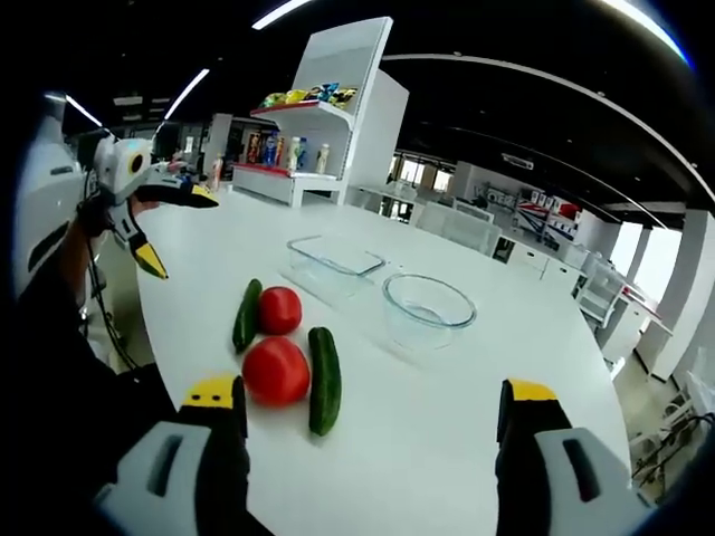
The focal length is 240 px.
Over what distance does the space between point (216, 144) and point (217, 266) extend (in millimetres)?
7408

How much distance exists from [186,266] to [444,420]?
1.846 ft

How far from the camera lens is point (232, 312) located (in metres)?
0.332

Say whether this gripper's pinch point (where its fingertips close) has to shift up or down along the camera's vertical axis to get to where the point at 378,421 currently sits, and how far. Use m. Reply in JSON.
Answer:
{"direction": "down", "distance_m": 0.118}

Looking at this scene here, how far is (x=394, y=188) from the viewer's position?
8.941ft

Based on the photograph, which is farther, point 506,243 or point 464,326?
point 506,243

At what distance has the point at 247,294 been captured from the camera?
340 millimetres

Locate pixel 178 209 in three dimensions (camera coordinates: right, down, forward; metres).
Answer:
(-0.844, -0.259, 0.747)

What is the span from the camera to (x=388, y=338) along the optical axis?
1.214 ft

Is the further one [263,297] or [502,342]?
[502,342]

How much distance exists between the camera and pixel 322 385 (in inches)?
8.96

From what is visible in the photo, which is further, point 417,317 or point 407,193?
point 407,193

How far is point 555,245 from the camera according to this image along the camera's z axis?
19.670 feet

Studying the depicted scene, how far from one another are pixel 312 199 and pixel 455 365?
1284 millimetres

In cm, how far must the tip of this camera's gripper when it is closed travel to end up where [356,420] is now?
15.1

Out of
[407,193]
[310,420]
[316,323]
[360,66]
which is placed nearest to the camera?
[310,420]

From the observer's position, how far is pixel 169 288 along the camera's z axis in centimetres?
32.4

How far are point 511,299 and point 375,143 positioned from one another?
3085 millimetres

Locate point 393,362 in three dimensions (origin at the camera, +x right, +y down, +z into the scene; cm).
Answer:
(3.3, 13.6, 32.2)

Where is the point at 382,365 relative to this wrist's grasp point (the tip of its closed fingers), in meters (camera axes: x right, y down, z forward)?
(0.005, 0.081, 0.184)

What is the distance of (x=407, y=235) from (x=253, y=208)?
0.705m

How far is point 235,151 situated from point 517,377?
781.7 cm

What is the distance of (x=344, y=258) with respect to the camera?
21.04 inches

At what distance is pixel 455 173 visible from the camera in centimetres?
644.0

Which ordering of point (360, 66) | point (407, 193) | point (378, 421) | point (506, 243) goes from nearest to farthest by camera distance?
point (378, 421), point (360, 66), point (506, 243), point (407, 193)

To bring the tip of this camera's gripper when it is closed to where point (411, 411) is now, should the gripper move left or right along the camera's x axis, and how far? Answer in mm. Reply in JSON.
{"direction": "right", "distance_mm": 38}

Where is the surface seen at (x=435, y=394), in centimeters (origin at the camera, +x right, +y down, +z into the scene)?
(8.6, 17.0, 27.6)
